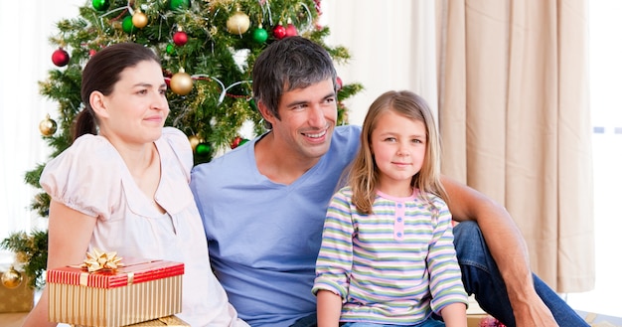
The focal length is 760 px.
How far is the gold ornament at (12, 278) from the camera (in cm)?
293.4
